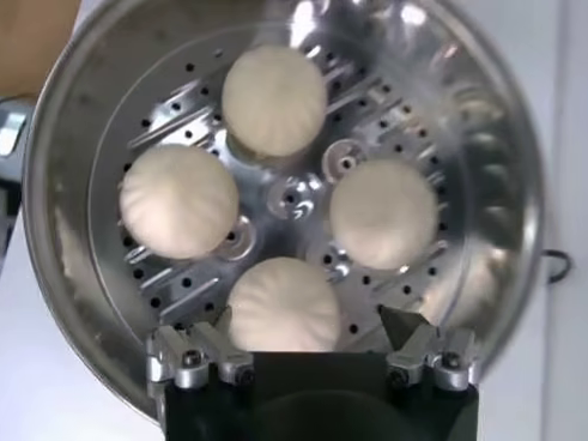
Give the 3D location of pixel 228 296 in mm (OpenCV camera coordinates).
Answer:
(-46, 53, 275)

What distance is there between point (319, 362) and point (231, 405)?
1.63 inches

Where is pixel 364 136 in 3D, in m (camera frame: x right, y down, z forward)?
(0.054, -0.065, 0.304)

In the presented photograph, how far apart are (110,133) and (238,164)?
0.094 metres

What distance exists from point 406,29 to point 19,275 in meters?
0.427

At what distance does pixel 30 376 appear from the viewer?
0.382 m

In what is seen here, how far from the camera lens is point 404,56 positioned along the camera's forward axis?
302mm

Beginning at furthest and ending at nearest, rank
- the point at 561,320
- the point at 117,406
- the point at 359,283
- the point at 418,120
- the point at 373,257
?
the point at 561,320, the point at 117,406, the point at 418,120, the point at 359,283, the point at 373,257

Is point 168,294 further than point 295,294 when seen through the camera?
Yes

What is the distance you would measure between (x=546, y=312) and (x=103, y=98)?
498 millimetres

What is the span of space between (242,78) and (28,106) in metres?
0.937

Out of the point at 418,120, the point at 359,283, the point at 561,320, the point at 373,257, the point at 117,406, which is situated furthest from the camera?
the point at 561,320

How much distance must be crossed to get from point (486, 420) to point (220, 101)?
0.427 meters

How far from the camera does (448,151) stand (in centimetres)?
30.3

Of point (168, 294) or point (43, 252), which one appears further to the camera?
point (168, 294)

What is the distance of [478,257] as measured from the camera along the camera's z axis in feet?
0.894

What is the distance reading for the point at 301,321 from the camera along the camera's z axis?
22.7cm

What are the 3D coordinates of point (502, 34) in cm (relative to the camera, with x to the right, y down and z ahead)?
(27.1, -24.2, 51.1)

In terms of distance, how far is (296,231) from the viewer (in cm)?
28.8

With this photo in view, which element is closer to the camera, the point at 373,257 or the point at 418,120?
the point at 373,257

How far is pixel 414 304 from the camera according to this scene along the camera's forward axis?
28.8 centimetres

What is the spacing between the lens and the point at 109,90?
0.264 meters

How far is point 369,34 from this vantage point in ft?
0.993
